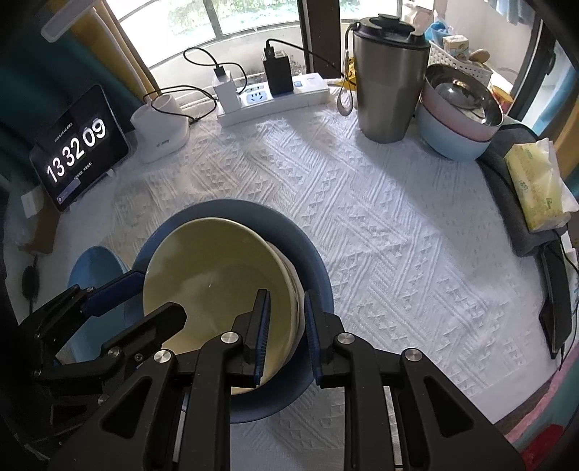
Input: At what distance from the camera does the cream bowl at <217, 286> appear? Reply in plain English.
Output: That's 15.3 centimeters.
Input: Depth reading at the dark blue plate at <311, 265>? Reply in plain English.
Output: Looks like 14.2 centimeters.
Input: Between the point at <177, 129> and the point at <437, 159>, which is nearer the lens? Reply in plain English.
Output: Should be the point at <437, 159>.
Input: Can you measure the cream bowl at <217, 286> to the dark blue plate at <311, 265>? Reply in plain English.
Output: About 6.9 centimeters, straight-line.
Input: Work out how far the point at <213, 245> is from the camera's viewpoint. Reply in plain English.
Output: Maybe 15.1 centimeters.
Input: Need the closer of the point at <343, 246> and the point at <257, 88> to the camera. Reply in plain English.
Output: Looks like the point at <343, 246>.
Input: How far is the point at <381, 294> from me, looking through this camera? Reply in plain English.
Output: I'd say 20.0 centimeters.
Input: What's the z-distance of the point at <121, 325> from the camera? Reply in plain English.
Output: About 21.8 centimeters from the camera.
